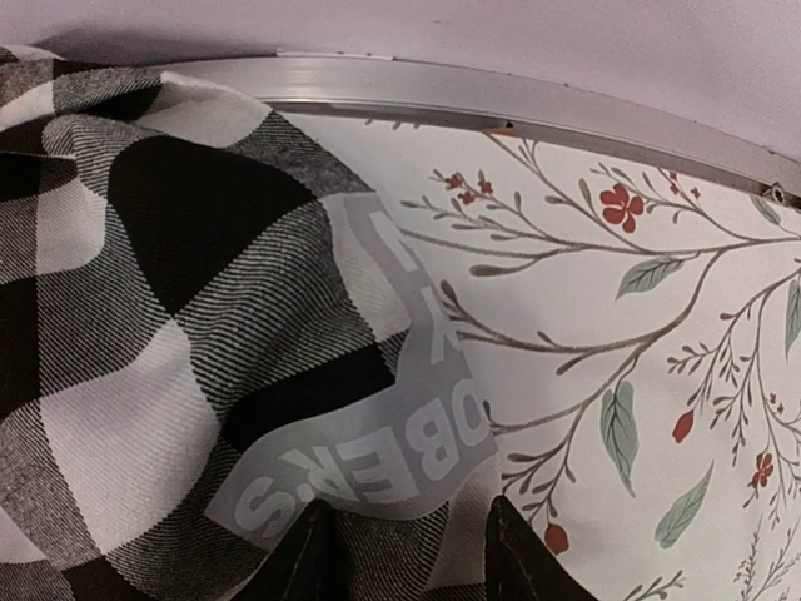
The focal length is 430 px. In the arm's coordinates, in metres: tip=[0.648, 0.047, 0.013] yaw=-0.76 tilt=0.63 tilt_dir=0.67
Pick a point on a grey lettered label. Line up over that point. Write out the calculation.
Grey lettered label: at (376, 463)
Where the gripper would land: (408, 516)
Error right in the image ≈ -0.007 m
Error up in the image ≈ 0.015 m
Image right, in the arm's axes = (cos(yaw), sin(yaw)) = (cos(-0.76), sin(-0.76)) = (0.725, -0.689)
Image up, in the arm's axes = (-sin(yaw), cos(yaw)) = (0.689, 0.725)
Move = error right · image right + error up · image up = -0.007 · (0.725, -0.689) + 0.015 · (0.689, 0.725) = (0.005, 0.016) m
Goal = tip + move = (0.648, 0.047) + (0.005, 0.016) = (0.653, 0.063) m
Distance to move = √(0.005² + 0.016²) = 0.017 m
Lined up to begin with (within 0.02 m)? 0.017 < 0.02, so yes
